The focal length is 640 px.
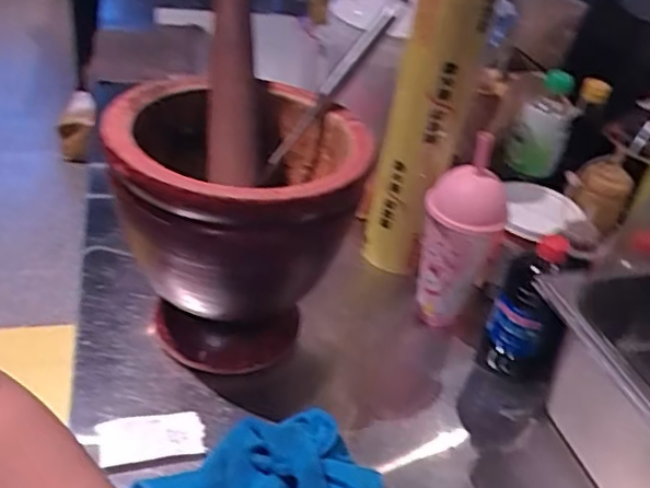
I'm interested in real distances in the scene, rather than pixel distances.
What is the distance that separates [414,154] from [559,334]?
0.247 m

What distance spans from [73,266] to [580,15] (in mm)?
1593

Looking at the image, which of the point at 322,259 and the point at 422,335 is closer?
the point at 322,259

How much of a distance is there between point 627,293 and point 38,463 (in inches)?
21.29

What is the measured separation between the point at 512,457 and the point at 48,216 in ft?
5.960

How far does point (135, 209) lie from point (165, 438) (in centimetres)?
21.4

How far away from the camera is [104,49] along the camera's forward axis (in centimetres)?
128.9

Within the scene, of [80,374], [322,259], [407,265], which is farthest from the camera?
[407,265]

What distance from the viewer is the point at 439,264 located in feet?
2.310

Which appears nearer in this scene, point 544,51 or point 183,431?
point 183,431

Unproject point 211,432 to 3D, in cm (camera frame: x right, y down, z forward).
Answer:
(-10.5, 17.5, 59.8)

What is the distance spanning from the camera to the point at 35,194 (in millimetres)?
2140

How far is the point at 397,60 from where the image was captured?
0.745 m

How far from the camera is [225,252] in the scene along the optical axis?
514mm

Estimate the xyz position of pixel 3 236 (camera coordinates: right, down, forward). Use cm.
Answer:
(-99.6, -2.2, 199.9)

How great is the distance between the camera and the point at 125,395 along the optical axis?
614 mm

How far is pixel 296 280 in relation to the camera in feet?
1.824

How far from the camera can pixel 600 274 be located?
0.636m

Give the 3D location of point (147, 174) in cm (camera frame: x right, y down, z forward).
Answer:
(-13.6, -5.3, 49.4)

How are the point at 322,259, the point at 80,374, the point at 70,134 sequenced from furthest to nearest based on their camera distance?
the point at 70,134
the point at 80,374
the point at 322,259

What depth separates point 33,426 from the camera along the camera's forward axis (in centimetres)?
35.2

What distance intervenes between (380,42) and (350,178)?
304mm
